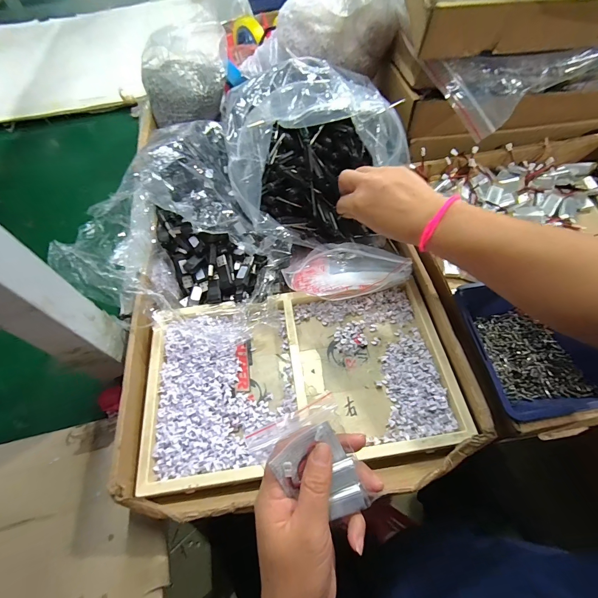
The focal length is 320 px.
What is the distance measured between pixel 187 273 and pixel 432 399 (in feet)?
1.06

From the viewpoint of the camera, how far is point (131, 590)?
277 mm

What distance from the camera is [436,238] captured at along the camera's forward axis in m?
0.30

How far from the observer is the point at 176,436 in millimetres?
318

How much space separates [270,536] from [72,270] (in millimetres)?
298

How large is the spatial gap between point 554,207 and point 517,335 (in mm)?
227

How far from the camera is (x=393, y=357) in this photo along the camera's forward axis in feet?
1.19

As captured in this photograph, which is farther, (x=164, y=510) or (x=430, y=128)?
(x=430, y=128)

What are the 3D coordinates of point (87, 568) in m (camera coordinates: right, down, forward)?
(-0.191, 0.244, 0.286)

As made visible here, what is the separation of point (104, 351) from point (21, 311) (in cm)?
9.1

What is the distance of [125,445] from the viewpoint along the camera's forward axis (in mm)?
289

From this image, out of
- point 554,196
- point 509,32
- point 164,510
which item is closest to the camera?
point 164,510

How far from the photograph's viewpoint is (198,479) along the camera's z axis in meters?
0.29

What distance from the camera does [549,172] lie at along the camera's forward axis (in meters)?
0.45

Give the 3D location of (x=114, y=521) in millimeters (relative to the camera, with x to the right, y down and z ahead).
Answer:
(-177, 214, 305)

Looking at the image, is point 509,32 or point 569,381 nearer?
point 569,381

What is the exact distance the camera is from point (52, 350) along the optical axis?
28.8 centimetres

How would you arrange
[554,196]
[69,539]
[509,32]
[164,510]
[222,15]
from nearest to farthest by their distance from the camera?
[164,510], [69,539], [509,32], [554,196], [222,15]

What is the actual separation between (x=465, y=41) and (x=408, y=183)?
22.4cm

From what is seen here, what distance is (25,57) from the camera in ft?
3.17

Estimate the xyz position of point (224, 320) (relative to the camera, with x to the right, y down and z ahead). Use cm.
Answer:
(-9.2, 2.6, 39.4)

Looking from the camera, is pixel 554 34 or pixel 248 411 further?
pixel 554 34
